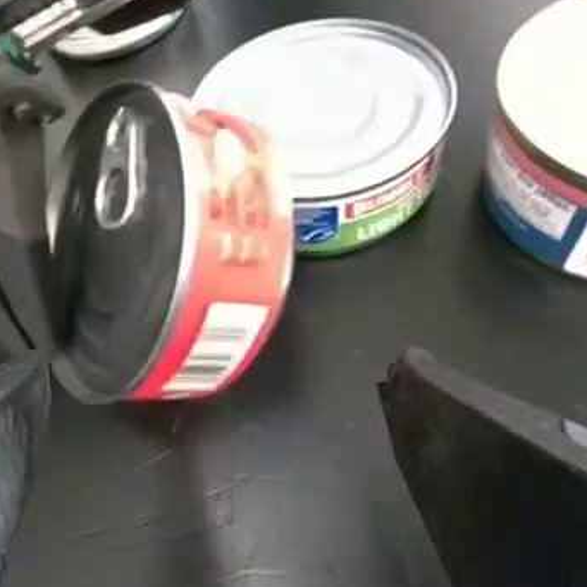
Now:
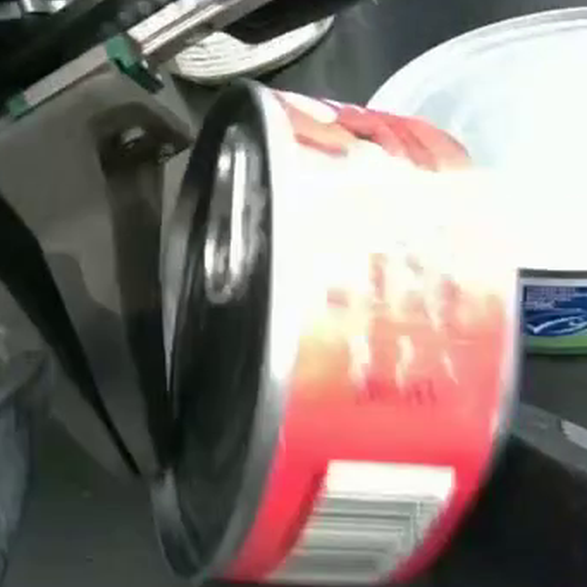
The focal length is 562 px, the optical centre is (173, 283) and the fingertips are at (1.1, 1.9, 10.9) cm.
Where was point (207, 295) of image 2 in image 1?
[98, 223]
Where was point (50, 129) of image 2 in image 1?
out of view
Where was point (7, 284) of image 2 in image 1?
out of view
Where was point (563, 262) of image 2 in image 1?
[314, 191]
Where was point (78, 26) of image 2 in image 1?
out of view
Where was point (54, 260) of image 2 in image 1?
out of view
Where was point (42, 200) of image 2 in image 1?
out of view
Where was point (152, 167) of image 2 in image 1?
[36, 130]
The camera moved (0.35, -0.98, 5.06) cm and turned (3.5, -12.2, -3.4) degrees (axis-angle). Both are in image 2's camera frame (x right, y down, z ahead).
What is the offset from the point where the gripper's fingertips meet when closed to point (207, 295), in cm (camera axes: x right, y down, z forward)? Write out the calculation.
Same point in image 1: (98, 223)
Lens distortion: small
With the camera's turn undone = (98, 223) rotated by (-3.5, 12.2, 3.4) degrees = (221, 257)
Parallax in y = 257 − 295 = -38 px
Pixels from centre = 257 − 283 = -26 px
Depth = (focal length × move down − pixels from centre × move ahead) ÷ parallax = (562 × (-0.98) − (-26) × 5.06) ÷ (-38) = (-550.76 − (-131.56)) ÷ (-38) = -419.2 ÷ (-38) = 11.0 cm
Right of the camera = (x − centre x) × depth ÷ focal length = (207 − 173) × 11.0 ÷ 562 = 0.7 cm
Down from the camera = (y − centre y) × depth ÷ focal length = (295 − 283) × 11.0 ÷ 562 = 0.2 cm
Offset = (right, down, depth) − fingertips = (0.7, 0.2, 11.0) − (1.1, 1.9, 10.9) = (-0.4, -1.7, 0.1) cm
If I closed now, would that point be between the fingertips? maybe
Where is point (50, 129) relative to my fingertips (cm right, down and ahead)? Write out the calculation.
Same point in image 1: out of view, so can't triangulate
Depth by eye ≈ 9.3 cm
Right of the camera = (x − centre x) × depth ÷ focal length = (50 − 173) × 9.3 ÷ 562 = -2.0 cm
Down from the camera = (y − centre y) × depth ÷ focal length = (129 − 283) × 9.3 ÷ 562 = -2.5 cm
Offset = (right, down, depth) − fingertips = (-2.0, -2.5, 9.3) − (1.1, 1.9, 10.9) = (-3.1, -4.4, -1.6) cm
If I closed now, would that point be between the fingertips? no
